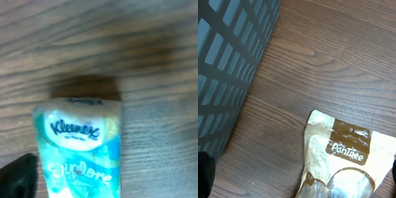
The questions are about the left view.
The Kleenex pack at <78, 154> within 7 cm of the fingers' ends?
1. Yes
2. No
1
